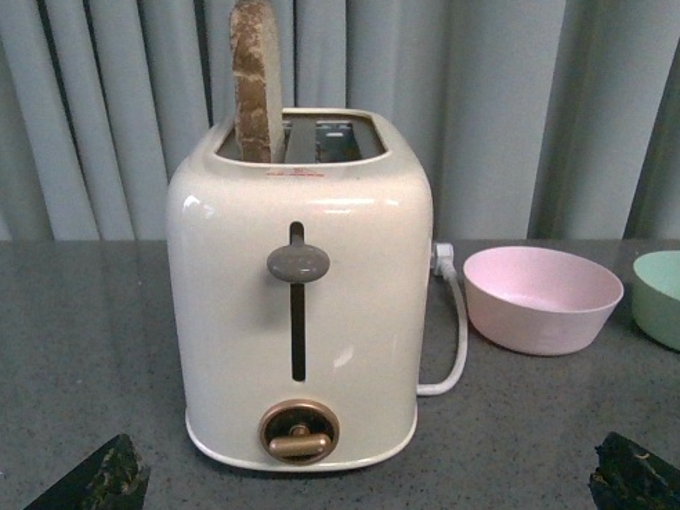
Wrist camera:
### I'm about to grab the cream toaster. How wide is it? Roughly is fine.
12 cm

### Which is farther away in this picture, the pink bowl or the cream toaster?
The pink bowl is the more distant one.

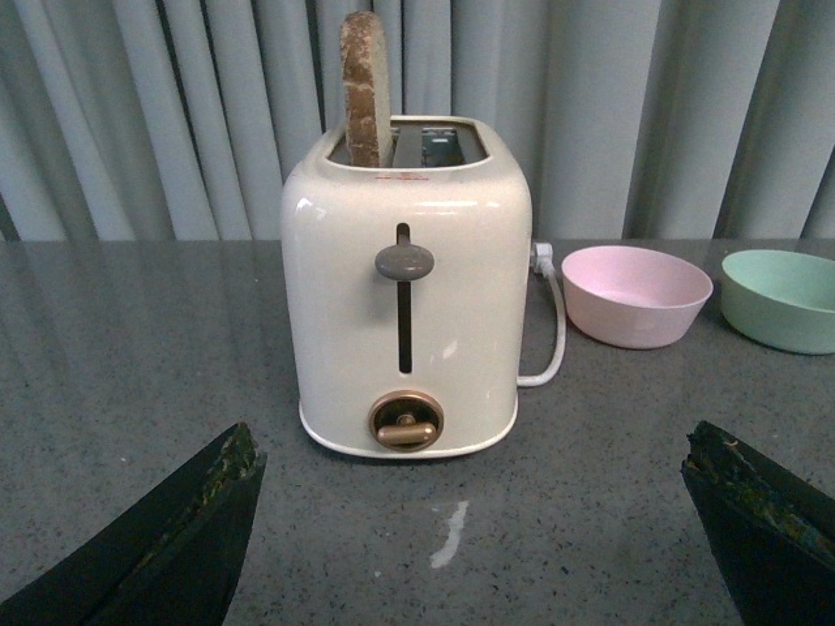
### I'm about to grab the pink bowl at (654, 312). How wide is it? Roughly is fine.
10 cm

